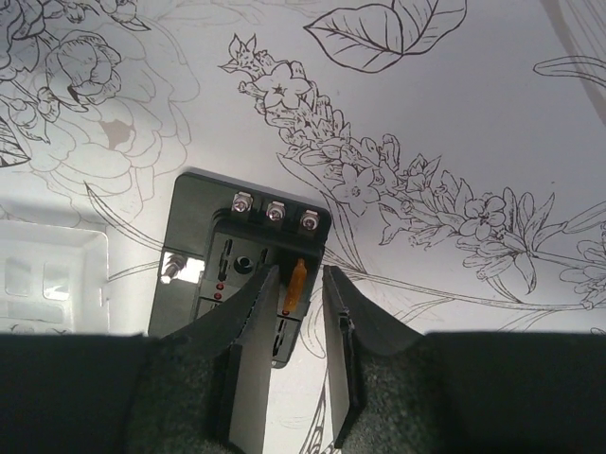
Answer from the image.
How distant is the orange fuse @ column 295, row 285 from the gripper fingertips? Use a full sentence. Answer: The straight-line distance between the gripper tips and the orange fuse @ column 295, row 285 is 11 millimetres.
